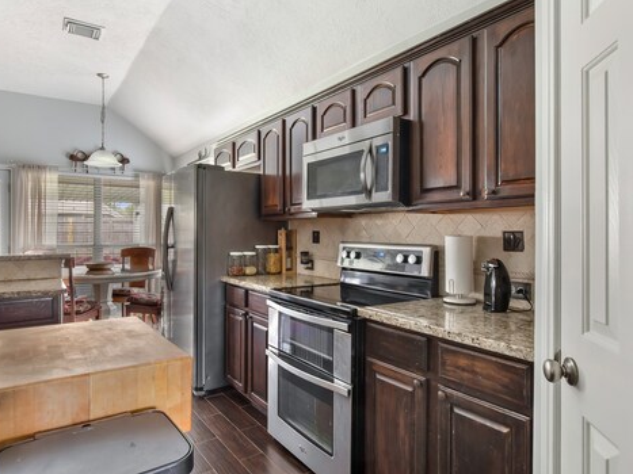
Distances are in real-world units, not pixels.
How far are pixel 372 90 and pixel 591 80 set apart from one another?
1447 millimetres

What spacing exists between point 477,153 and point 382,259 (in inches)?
36.1

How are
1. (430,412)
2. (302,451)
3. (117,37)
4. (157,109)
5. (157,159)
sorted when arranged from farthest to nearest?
(157,159), (157,109), (117,37), (302,451), (430,412)

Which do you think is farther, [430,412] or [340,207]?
[340,207]

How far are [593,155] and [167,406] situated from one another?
1.18 m

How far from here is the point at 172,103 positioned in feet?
14.3

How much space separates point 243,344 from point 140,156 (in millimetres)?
3849

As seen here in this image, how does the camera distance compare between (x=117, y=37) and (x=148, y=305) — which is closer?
(x=117, y=37)

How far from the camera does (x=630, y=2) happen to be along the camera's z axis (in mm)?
775

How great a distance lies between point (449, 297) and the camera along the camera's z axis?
2112 mm

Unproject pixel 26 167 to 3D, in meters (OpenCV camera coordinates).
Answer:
(-3.53, -0.85, 4.66)

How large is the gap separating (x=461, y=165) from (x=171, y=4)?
7.83 feet

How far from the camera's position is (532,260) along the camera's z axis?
1881mm

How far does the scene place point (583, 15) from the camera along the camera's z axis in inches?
37.6

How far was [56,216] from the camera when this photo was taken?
195 inches

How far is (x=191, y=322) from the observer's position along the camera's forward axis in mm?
3105

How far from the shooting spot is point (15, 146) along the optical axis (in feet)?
15.4

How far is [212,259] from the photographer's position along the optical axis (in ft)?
10.1

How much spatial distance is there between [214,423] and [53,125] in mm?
4393

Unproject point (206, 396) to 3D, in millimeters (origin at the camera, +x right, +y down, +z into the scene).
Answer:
(-836, 1198, 3066)

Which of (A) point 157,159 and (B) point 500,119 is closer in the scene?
(B) point 500,119

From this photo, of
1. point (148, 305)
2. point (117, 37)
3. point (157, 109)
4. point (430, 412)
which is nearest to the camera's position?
point (430, 412)

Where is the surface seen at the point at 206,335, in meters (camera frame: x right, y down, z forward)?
(-0.84, 0.75, 3.08)
